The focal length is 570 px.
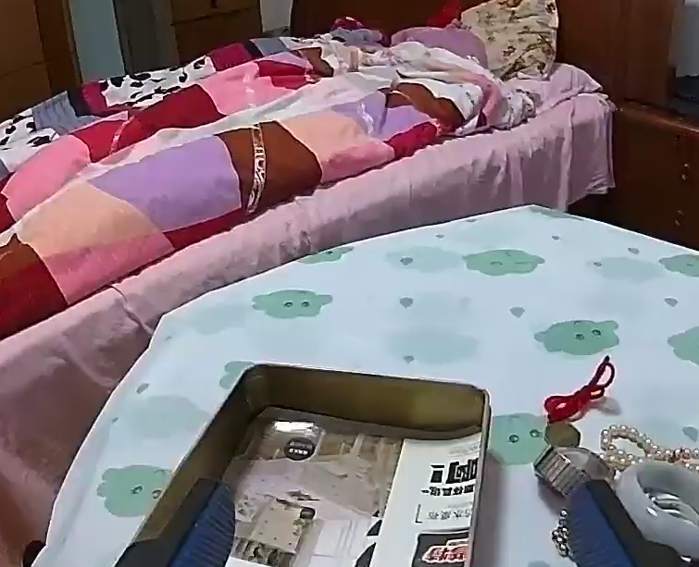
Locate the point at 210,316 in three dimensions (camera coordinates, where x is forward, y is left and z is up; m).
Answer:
(0.478, 0.119, -0.027)

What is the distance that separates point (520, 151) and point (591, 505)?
1378 millimetres

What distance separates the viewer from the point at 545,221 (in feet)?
1.817

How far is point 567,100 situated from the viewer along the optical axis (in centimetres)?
158.5

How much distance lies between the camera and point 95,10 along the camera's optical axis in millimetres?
3403

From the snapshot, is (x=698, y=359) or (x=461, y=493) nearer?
(x=461, y=493)

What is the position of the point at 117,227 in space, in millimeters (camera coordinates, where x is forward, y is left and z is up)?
(897, 388, 100)

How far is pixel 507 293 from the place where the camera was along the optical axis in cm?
46.2

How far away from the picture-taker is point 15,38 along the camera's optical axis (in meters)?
2.567

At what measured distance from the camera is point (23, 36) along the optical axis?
2.597 metres

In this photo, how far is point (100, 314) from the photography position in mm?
838

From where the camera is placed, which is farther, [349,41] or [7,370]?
[349,41]

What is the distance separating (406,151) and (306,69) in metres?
0.498

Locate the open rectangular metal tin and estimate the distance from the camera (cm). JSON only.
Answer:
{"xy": [244, 385], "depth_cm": 34.1}

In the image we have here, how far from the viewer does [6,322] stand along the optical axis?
0.776 metres

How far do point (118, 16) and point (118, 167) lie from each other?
3.267 m

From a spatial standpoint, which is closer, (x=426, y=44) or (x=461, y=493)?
(x=461, y=493)

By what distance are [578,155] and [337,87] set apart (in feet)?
2.312
